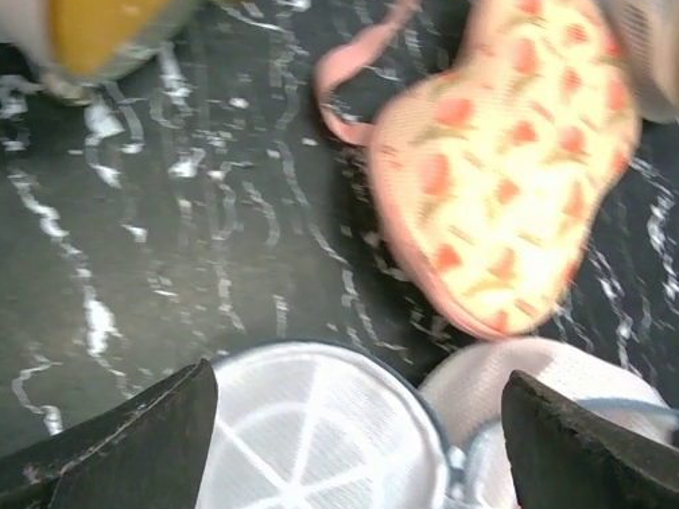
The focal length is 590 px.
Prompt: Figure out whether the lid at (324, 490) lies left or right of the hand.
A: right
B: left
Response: B: left

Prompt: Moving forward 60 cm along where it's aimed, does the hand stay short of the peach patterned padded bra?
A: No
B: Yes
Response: A: No

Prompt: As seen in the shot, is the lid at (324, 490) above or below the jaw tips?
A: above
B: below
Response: B: below

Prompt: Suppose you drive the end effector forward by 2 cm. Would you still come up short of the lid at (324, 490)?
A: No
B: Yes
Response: B: Yes

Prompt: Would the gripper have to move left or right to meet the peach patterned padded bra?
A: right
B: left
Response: A: right

